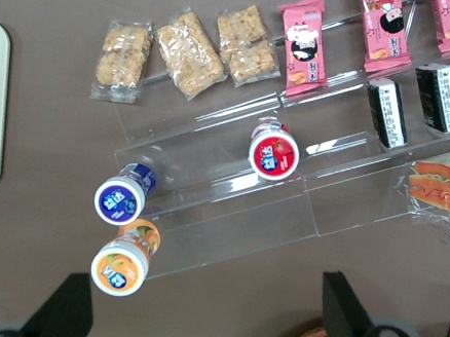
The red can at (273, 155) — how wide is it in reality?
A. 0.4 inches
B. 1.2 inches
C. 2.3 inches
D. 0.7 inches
C

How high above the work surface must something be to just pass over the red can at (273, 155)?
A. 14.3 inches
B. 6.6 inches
B

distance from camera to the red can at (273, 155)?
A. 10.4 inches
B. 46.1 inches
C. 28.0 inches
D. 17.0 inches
D

